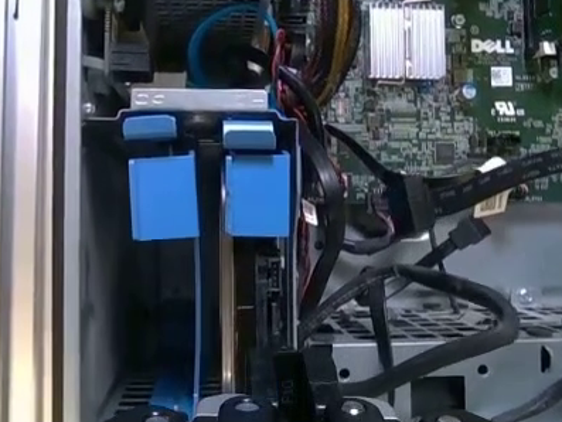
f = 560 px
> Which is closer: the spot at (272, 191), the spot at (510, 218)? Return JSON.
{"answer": "spot at (272, 191)"}
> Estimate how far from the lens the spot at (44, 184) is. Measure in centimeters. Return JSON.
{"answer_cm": 32.0}
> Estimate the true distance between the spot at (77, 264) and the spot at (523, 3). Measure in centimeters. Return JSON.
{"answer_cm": 30.1}
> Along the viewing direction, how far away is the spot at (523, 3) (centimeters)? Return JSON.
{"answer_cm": 33.5}
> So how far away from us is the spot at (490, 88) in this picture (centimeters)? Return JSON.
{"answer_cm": 33.3}
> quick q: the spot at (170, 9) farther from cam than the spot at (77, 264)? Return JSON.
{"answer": true}
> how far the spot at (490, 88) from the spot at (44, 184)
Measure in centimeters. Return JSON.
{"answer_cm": 26.7}
